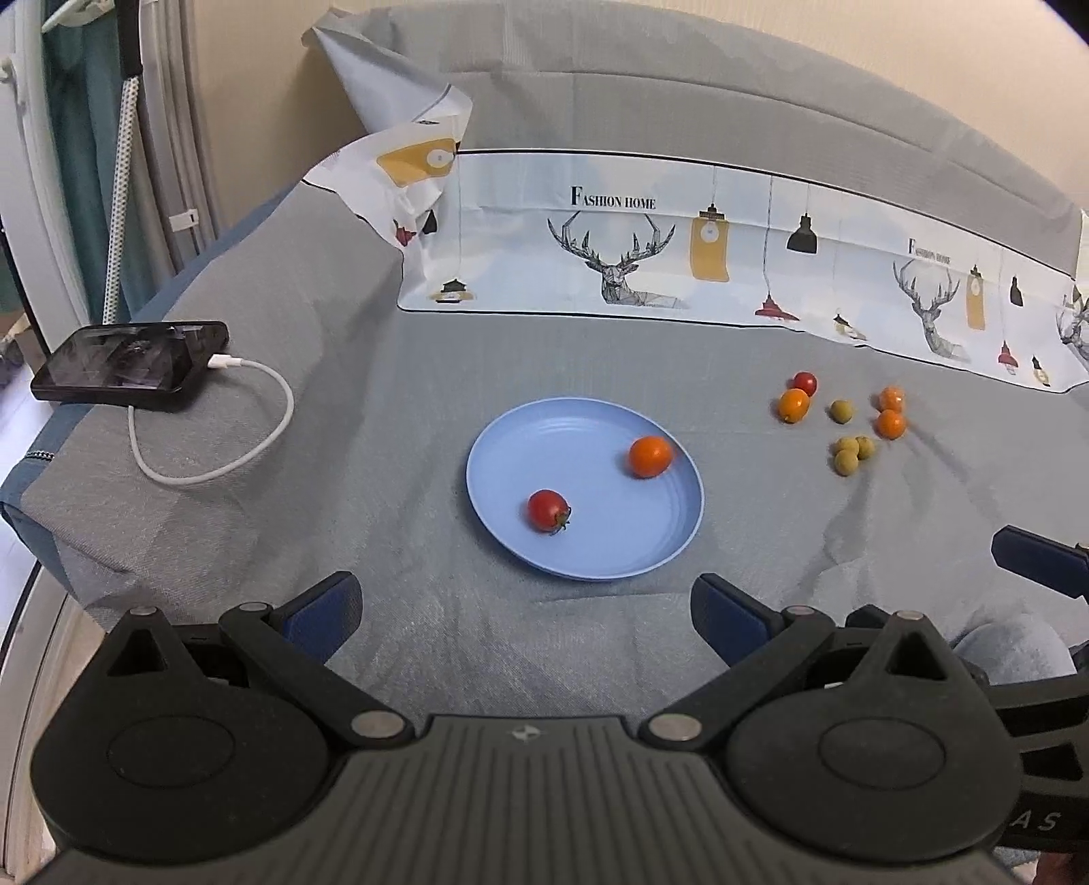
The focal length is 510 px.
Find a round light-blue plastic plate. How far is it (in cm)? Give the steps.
Position in the image: (504, 469)
Edges: (467, 462), (701, 516)
Size in pixels = √((701 - 467)² + (516 - 462)²) = 240 px
Real size ≈ 19.5 cm
Distance from the camera = focal length × real size / size in pixels = 510 × 19.5 / 240 = 41.4 cm
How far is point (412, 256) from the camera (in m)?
0.637
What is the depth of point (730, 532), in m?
0.404
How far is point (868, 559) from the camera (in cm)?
37.9
